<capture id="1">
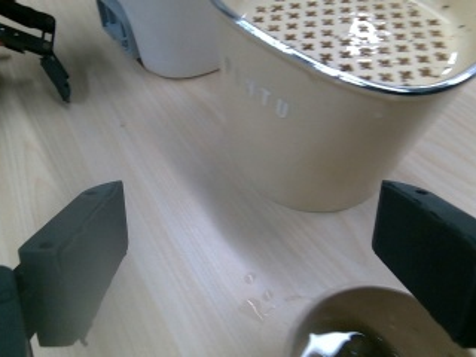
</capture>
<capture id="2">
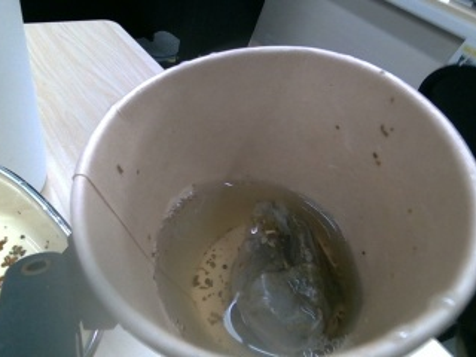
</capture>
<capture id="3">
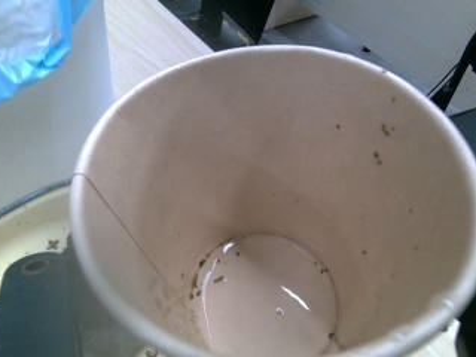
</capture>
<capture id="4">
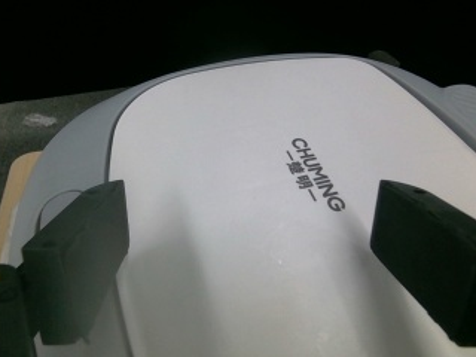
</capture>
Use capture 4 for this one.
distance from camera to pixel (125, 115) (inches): 6.0
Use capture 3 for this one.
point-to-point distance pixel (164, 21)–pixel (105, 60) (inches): 14.8
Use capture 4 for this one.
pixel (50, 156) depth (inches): 5.3
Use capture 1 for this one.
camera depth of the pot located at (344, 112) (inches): 5.7
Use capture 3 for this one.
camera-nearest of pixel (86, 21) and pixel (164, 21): pixel (86, 21)
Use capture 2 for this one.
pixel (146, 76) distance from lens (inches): 19.6
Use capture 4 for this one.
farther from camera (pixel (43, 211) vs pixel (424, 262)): pixel (43, 211)
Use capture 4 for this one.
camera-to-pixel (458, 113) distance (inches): 6.0
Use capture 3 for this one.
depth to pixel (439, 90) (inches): 33.8
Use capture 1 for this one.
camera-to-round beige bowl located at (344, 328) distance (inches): 6.5
